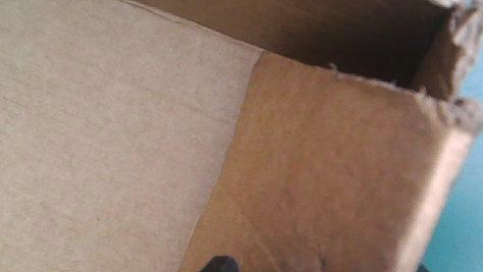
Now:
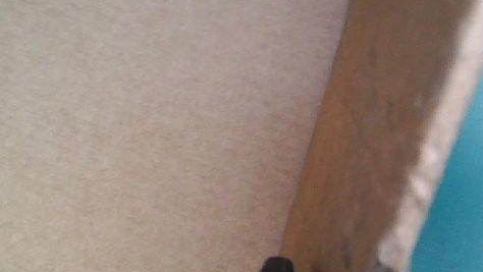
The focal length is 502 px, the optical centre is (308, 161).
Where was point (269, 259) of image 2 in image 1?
on the gripper
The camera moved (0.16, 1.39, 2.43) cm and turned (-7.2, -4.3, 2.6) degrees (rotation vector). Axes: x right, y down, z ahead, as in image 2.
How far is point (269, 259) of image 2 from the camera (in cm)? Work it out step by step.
Same point in image 1: it moves with the camera, so can't triangulate
Estimated depth ≈ 11.6 cm
